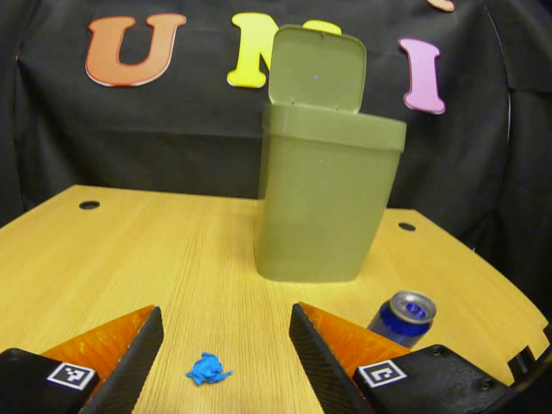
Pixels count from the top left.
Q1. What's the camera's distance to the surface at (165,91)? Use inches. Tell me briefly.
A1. Depth: 23.9 inches.

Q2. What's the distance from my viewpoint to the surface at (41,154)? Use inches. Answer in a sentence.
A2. It's roughly 22.0 inches from the lens.

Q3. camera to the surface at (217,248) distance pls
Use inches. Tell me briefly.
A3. 17.1 inches, roughly.

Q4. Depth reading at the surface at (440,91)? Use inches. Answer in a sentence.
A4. The surface at (440,91) sits about 27.9 inches away.

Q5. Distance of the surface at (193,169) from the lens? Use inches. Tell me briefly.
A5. About 27.6 inches from the camera.

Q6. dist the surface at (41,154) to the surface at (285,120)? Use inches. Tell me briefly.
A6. About 30.0 inches.

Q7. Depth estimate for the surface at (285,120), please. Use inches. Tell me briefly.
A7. Around 11.4 inches.

